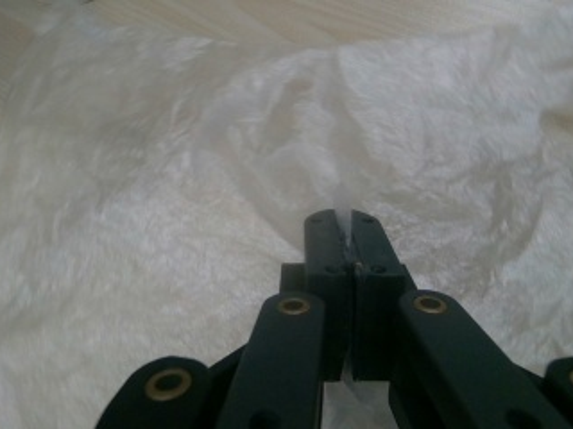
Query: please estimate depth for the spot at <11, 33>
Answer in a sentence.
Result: It's about 18.0 centimeters away.
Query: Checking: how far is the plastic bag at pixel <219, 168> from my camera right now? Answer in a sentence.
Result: The camera is 13.8 centimeters from the plastic bag at pixel <219, 168>.
